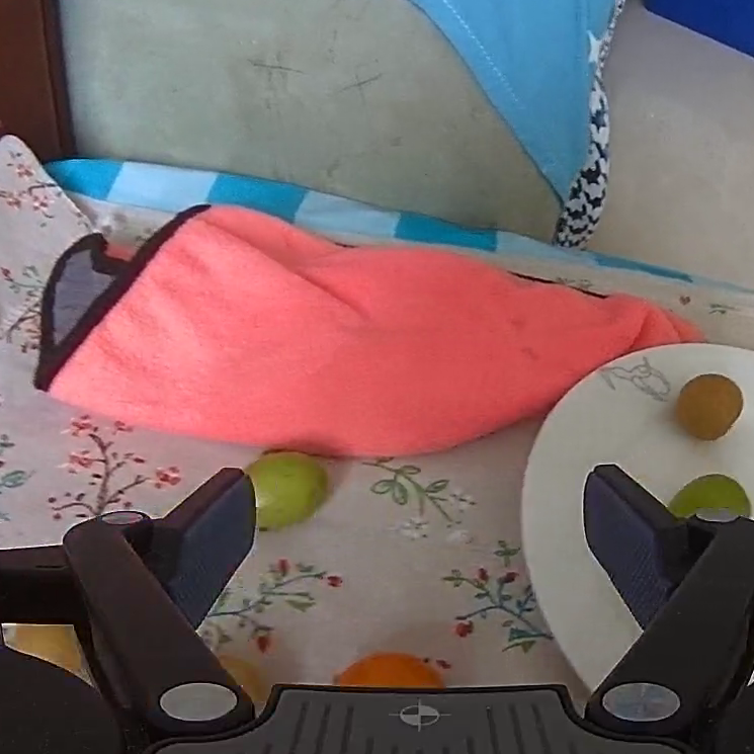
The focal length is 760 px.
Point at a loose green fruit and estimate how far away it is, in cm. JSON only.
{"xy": [288, 490], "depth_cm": 25.5}
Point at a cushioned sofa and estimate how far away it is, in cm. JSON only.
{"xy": [269, 76], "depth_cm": 40.3}
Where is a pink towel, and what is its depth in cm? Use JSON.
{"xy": [340, 349], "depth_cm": 30.1}
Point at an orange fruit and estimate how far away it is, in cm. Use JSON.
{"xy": [391, 670], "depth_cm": 20.4}
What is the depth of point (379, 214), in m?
0.426
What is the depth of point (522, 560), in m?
0.267
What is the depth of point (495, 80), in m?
0.367
